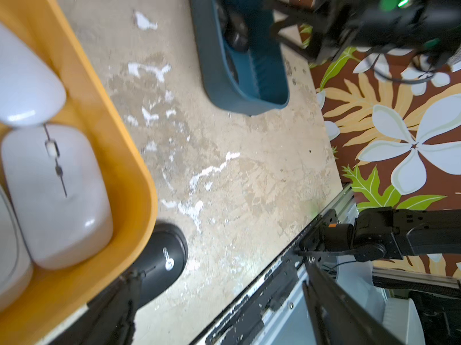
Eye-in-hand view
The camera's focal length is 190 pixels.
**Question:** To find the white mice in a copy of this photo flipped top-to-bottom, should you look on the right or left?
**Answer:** left

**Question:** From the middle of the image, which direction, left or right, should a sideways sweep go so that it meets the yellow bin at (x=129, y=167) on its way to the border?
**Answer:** left

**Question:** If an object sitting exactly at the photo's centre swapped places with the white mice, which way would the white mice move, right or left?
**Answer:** right

